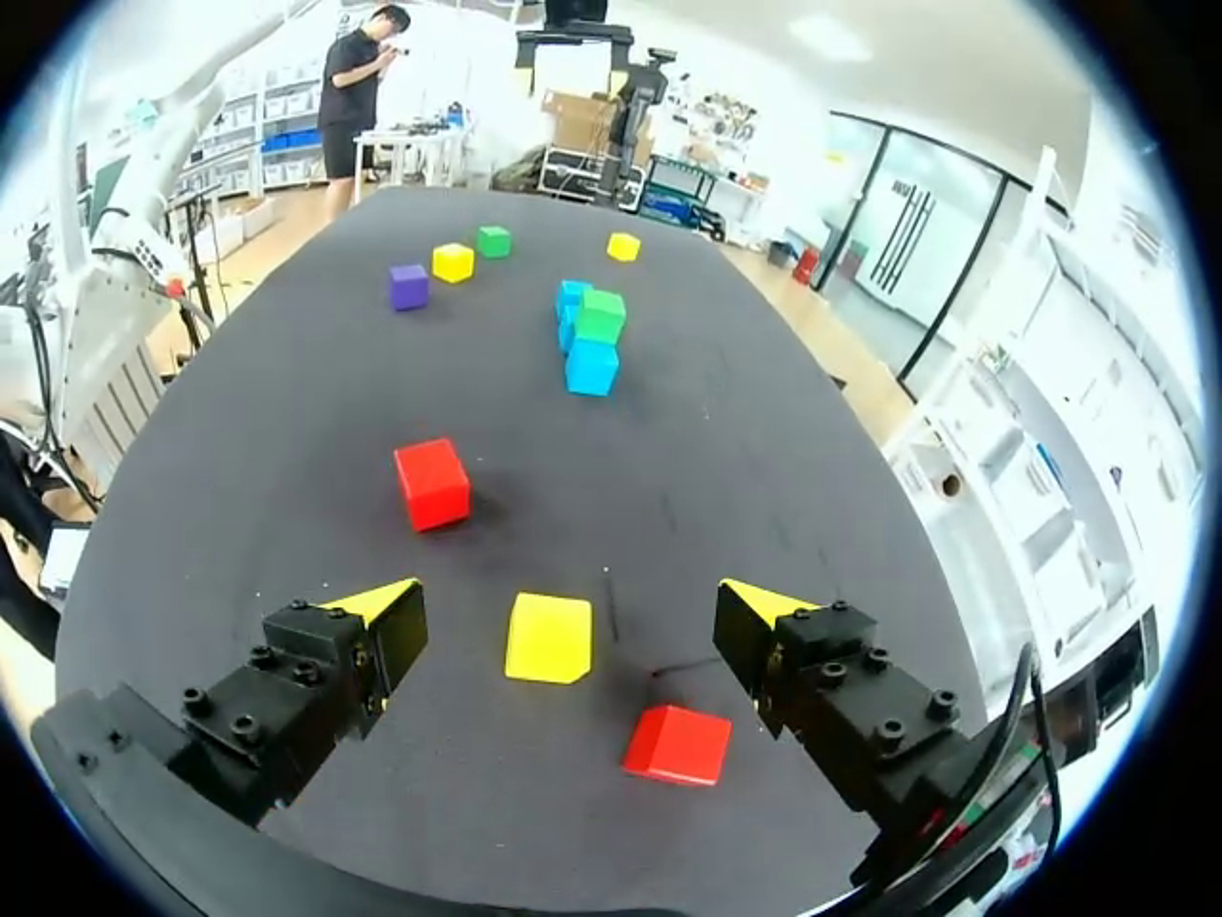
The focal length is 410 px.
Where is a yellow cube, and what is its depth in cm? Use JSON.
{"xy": [548, 629], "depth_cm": 14.2}
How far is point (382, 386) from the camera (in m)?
0.247
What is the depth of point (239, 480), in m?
0.169
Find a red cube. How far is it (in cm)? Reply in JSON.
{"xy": [434, 482], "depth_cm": 17.4}
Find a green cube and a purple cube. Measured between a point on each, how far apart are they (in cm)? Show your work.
Green cube: at (600, 319), depth ≈ 26.8 cm
Purple cube: at (409, 281), depth ≈ 29.9 cm
Gap in the image plane ≈ 16.8 cm
Depth gap = 29.9 - 26.8 = 3.1 cm
Distance = √(gap in the image plane² + depth gap²) = √(16.8² + 3.1²) = 17.1 cm
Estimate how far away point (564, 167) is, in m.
3.317
